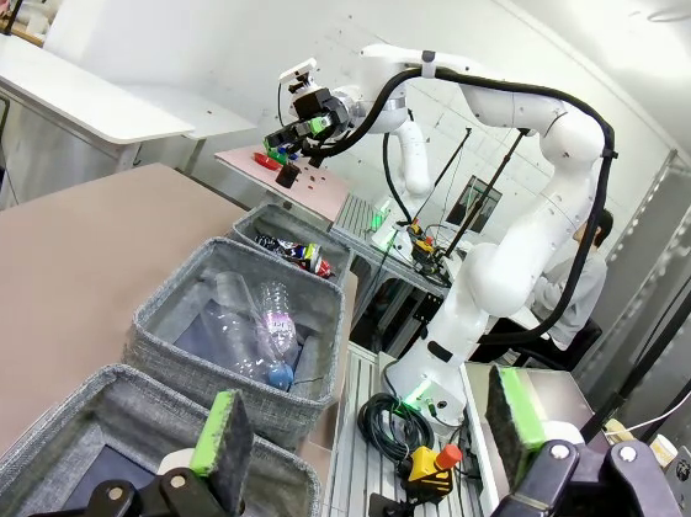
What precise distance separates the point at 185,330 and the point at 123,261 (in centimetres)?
16.8

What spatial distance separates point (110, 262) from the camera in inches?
23.60

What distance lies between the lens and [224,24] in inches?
110.36

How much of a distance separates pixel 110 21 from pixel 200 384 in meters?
2.073

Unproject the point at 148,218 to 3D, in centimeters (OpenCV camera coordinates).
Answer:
(-37.0, -7.7, 78.2)

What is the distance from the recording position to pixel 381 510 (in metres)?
0.638

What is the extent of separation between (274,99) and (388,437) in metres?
3.022

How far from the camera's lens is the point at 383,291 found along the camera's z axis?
2607 millimetres

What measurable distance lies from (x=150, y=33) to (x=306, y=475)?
8.098ft

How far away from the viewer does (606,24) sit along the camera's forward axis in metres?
2.405

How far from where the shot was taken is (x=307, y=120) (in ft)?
2.597

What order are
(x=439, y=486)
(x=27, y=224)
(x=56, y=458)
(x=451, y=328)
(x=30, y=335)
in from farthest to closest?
(x=451, y=328)
(x=439, y=486)
(x=27, y=224)
(x=30, y=335)
(x=56, y=458)

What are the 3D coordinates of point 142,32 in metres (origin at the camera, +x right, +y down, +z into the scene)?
(-1.087, -1.220, 2.013)

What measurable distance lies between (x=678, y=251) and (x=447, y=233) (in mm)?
1888

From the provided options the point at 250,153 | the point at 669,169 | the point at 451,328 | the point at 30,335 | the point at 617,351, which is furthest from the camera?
the point at 669,169

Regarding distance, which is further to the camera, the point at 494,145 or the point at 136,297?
the point at 494,145

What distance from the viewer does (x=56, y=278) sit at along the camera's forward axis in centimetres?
50.2

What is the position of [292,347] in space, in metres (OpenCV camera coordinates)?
(-0.079, 0.132, 0.650)

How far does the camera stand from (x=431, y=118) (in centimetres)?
332.2

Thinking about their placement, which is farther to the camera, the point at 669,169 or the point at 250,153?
the point at 669,169

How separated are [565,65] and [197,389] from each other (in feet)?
12.112

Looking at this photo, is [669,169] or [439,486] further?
[669,169]

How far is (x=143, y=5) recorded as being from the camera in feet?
6.130
